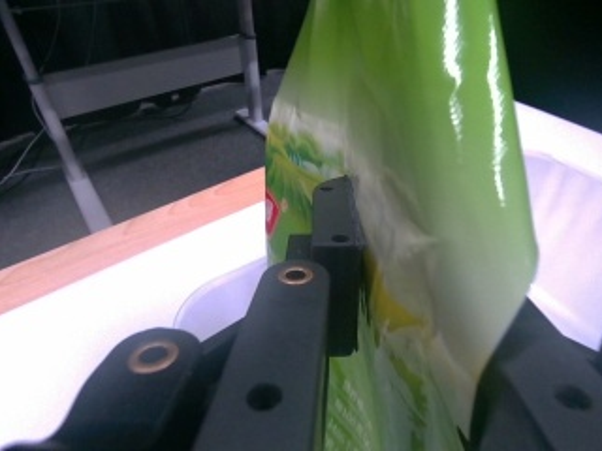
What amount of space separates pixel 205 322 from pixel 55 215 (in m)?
1.466

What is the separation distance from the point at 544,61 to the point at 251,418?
3.173 ft

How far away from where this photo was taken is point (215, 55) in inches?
65.67

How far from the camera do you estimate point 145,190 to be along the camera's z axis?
4.975 feet

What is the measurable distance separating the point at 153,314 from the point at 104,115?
1875 millimetres

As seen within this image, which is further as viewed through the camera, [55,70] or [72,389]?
[55,70]

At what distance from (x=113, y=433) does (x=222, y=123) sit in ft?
6.466

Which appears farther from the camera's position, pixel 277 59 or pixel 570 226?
pixel 277 59

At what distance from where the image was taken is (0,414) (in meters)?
0.227

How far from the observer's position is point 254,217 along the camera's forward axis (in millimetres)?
352

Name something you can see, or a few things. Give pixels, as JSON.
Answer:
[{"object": "pouch", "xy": [409, 139]}]

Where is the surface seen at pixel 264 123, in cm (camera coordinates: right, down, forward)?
(-15.8, -45.5, 183.4)

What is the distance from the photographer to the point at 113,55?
5.606 feet

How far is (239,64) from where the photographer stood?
5.772 feet

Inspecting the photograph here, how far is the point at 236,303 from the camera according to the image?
181mm

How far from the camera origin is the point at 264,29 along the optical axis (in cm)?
213.3

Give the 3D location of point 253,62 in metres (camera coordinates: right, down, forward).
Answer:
(-0.196, -0.678, 1.721)

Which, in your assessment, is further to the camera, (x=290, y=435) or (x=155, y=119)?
(x=155, y=119)
